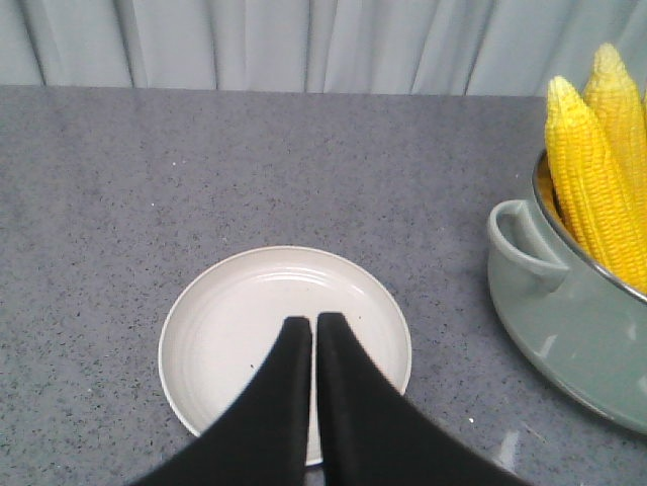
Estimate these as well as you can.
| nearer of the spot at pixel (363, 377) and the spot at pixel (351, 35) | the spot at pixel (363, 377) |
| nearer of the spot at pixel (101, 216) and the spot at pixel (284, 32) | the spot at pixel (101, 216) |
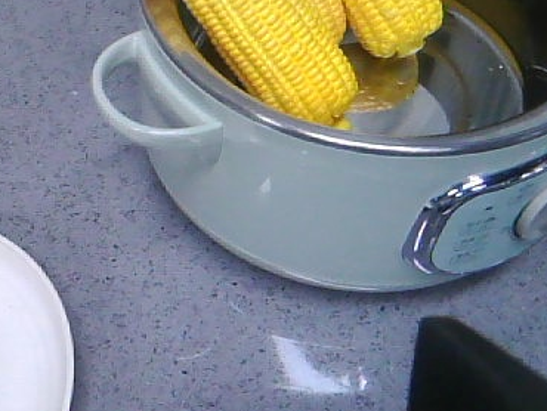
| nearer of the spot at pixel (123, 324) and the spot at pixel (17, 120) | the spot at pixel (123, 324) |
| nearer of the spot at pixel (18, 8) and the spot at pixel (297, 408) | the spot at pixel (297, 408) |
